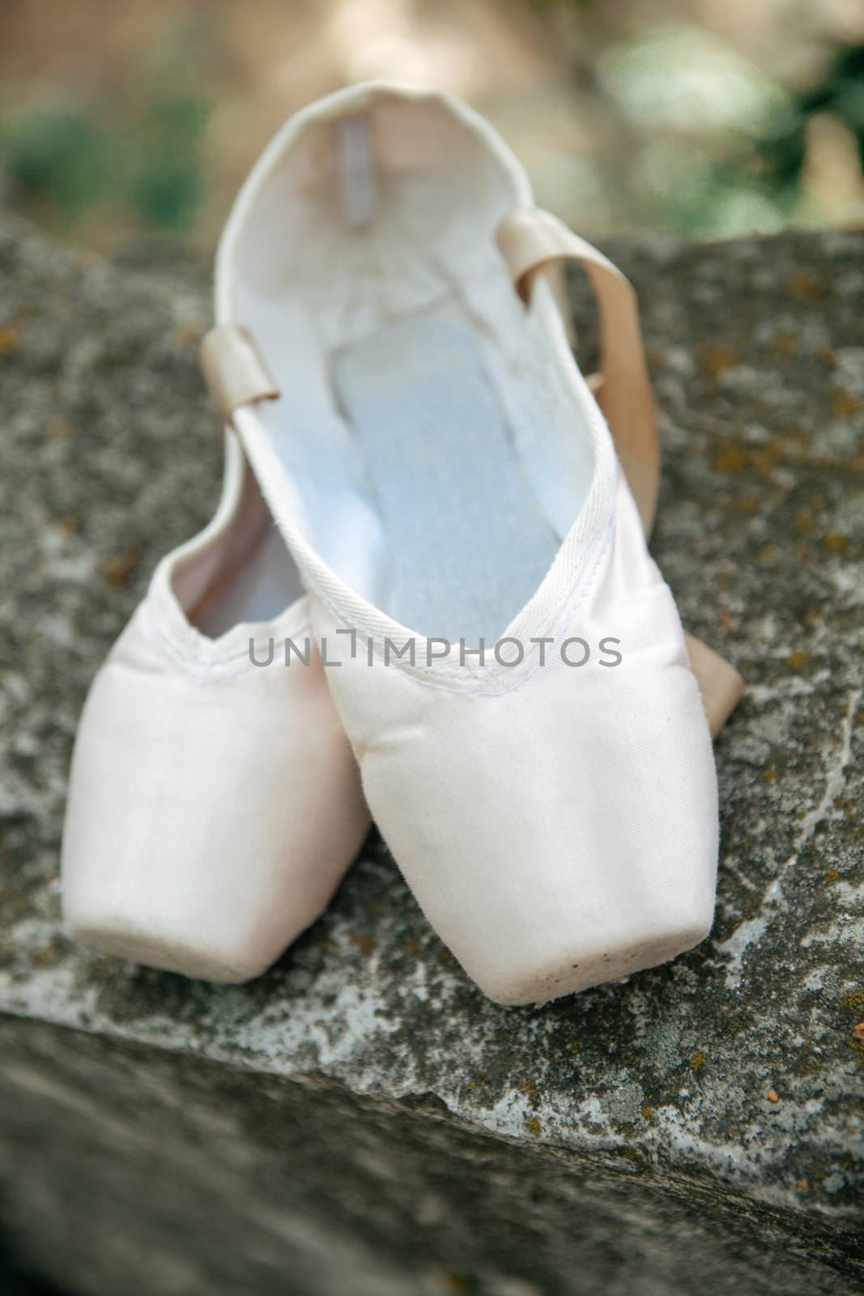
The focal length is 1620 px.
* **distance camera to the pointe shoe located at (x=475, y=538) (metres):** 0.347
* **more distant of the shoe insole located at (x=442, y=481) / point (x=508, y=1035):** shoe insole located at (x=442, y=481)
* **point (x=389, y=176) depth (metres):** 0.373
